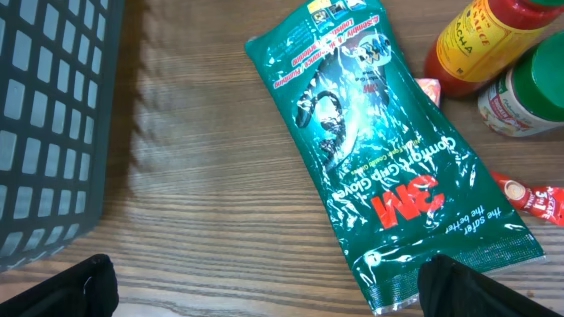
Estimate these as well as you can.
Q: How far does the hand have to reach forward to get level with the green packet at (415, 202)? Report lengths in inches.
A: about 6.2 inches
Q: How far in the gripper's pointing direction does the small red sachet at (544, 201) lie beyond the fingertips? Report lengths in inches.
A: about 6.6 inches
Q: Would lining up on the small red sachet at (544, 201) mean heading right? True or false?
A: true
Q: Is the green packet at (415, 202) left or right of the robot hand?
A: right
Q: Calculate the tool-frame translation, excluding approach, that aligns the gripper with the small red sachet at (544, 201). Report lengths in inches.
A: 9.5 inches to the right; 3.5 inches down
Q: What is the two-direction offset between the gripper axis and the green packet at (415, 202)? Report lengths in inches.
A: 4.7 inches to the right; 3.2 inches down
